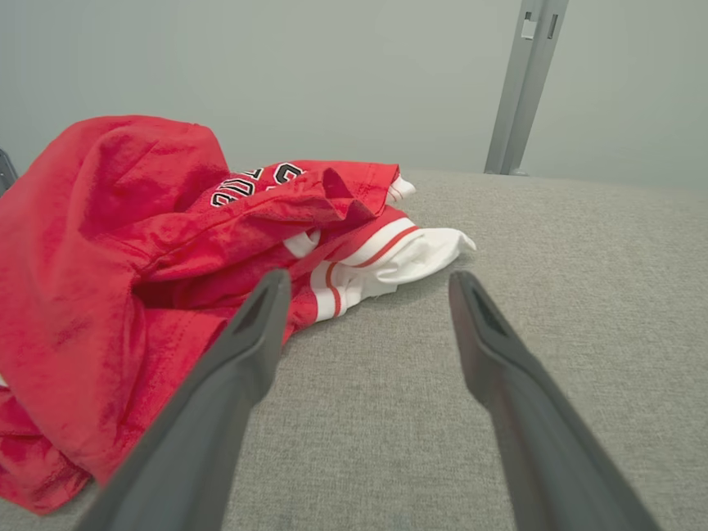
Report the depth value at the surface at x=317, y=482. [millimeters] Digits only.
171
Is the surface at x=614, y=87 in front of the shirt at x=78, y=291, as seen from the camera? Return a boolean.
false
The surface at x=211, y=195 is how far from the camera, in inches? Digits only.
9.0
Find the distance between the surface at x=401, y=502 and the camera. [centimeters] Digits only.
16.6
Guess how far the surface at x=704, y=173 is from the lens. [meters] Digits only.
0.742
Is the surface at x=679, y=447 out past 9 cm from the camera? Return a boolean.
true
